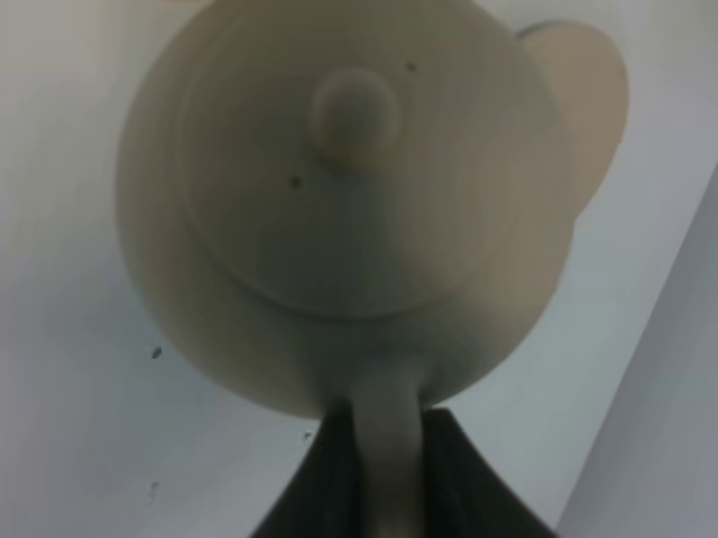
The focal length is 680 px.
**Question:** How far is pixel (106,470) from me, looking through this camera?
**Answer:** approx. 0.253 meters

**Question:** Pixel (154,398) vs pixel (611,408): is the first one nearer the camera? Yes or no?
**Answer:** yes

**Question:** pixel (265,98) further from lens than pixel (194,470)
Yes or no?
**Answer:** no

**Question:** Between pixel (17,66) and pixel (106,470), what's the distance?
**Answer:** approx. 0.146 meters

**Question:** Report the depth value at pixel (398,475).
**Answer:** approx. 0.101 meters

